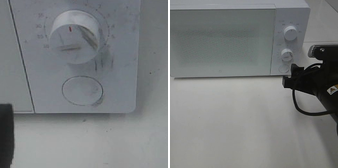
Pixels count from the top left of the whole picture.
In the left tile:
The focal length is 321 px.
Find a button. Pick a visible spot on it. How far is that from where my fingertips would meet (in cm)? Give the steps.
Where the fingertips would meet: pixel (108, 125), depth ≈ 12.0 cm
Button: pixel (82, 91), depth ≈ 28.0 cm
Ahead = object depth − fingertip depth = 28.0 − 12.0 = 16.0 cm
Right of the fingertips ≈ -2.3 cm
Down from the fingertips ≈ 1.2 cm
Distance = √(ahead² + right² + down²) = √(16.0² + (-2.3)² + 1.2²) = 16.2 cm
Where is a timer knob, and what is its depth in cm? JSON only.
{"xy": [74, 35], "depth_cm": 22.5}
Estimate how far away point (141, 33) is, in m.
0.432
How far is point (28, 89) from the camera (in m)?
0.282
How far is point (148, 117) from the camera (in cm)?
31.5
